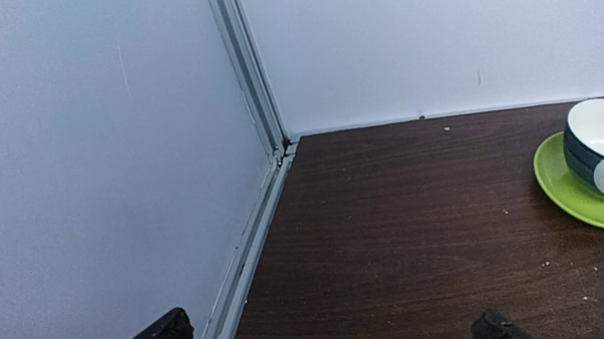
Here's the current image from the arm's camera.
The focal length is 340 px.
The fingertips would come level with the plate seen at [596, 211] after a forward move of 0.133 m.
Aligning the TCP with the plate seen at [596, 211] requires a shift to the right.
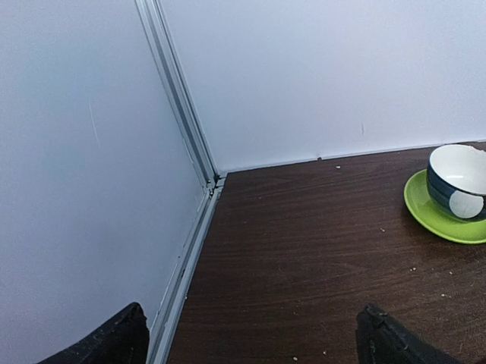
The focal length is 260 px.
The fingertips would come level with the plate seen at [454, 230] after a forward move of 0.129 m.
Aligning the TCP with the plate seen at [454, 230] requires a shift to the right.
